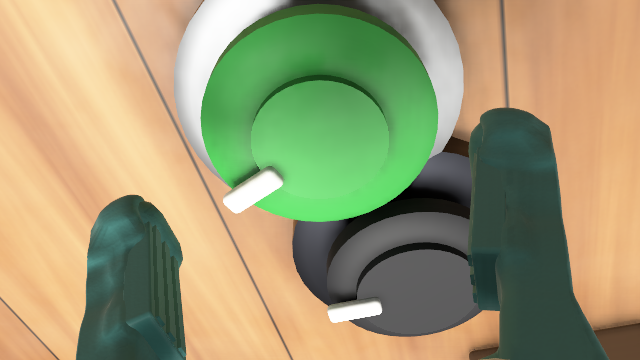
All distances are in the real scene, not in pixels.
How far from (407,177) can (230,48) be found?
0.073 m

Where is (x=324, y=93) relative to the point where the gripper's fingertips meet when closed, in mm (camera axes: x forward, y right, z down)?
(28, 3, -28)

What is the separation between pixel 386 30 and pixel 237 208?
0.245 ft

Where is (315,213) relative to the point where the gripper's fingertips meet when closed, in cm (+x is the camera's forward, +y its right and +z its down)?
(6.0, 0.0, 1.0)

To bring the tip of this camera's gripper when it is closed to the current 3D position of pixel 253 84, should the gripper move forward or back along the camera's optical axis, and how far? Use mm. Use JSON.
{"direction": "forward", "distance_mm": 30}

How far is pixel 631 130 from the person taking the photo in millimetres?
208

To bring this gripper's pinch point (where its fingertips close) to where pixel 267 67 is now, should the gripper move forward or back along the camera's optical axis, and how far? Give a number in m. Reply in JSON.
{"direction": "forward", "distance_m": 0.027}

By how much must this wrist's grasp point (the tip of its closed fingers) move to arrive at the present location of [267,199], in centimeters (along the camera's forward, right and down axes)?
(5.6, -1.7, 0.5)

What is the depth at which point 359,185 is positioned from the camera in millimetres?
171

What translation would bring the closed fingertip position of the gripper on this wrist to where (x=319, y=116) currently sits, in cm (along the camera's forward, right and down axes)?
(3.2, 0.1, -2.2)

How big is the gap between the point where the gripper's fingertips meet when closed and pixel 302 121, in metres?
0.039

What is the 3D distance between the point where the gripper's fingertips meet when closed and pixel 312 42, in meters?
0.048

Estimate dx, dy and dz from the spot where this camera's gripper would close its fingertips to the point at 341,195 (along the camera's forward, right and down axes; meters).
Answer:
(0.050, 0.009, 0.003)

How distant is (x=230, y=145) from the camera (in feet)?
0.544

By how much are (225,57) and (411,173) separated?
7.3 centimetres

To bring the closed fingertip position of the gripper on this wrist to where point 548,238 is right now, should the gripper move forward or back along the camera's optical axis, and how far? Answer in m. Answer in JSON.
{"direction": "back", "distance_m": 0.041}

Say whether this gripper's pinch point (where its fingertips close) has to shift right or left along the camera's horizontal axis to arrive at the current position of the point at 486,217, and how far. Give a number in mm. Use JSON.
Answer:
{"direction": "right", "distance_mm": 30}

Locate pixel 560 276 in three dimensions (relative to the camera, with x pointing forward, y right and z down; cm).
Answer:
(7.6, 3.6, 1.5)

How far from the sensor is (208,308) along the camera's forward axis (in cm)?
26.9

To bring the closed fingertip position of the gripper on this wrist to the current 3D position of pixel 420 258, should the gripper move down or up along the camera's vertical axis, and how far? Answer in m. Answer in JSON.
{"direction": "down", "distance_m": 0.028}
